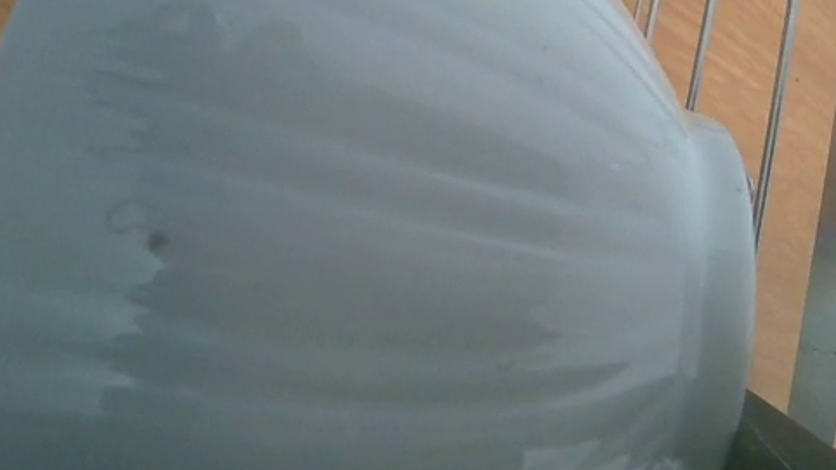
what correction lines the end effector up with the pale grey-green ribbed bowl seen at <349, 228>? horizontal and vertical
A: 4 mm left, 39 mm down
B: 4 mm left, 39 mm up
B
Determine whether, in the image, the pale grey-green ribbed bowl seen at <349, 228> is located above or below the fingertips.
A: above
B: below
A
